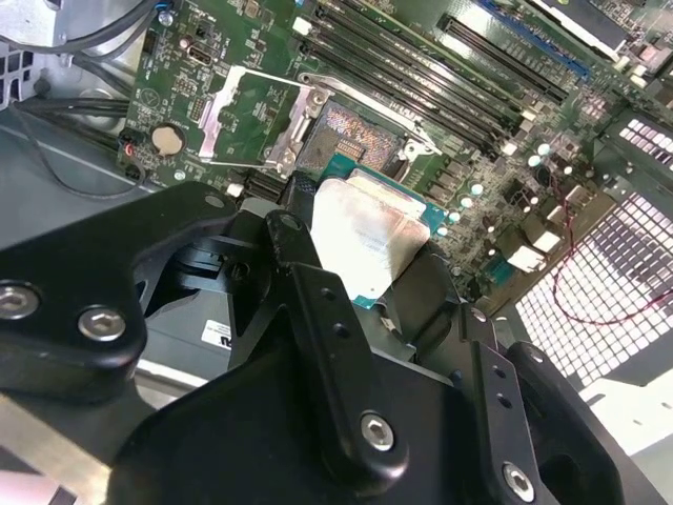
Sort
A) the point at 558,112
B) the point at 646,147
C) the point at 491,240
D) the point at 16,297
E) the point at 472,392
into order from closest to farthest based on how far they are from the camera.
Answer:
the point at 16,297, the point at 472,392, the point at 646,147, the point at 558,112, the point at 491,240

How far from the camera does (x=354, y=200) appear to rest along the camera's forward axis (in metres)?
0.136

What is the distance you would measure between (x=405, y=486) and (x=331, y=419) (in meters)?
0.016

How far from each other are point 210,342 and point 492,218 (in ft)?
0.720

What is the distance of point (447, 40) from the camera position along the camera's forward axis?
245mm

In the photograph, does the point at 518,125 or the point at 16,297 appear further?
the point at 518,125

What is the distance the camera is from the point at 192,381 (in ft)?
0.662

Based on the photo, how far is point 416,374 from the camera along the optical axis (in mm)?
89

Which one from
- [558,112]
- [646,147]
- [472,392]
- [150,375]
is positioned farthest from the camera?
[558,112]

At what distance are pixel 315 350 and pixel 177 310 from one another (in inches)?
7.41

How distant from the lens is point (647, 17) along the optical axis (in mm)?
237

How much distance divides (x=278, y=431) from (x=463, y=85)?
0.825 ft

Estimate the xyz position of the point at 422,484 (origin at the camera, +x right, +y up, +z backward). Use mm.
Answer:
(14, -37, -65)

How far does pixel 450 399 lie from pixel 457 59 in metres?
0.225

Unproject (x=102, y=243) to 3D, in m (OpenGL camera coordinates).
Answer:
(-0.041, 0.001, -0.074)

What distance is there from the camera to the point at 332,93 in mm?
263

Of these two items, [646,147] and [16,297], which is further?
[646,147]

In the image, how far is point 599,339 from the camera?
241 millimetres

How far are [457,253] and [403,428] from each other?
0.940 ft

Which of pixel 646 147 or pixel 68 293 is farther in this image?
pixel 646 147

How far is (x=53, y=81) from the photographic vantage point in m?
0.281

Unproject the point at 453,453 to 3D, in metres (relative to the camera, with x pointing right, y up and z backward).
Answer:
(0.021, -0.036, -0.074)

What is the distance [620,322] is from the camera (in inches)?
9.18
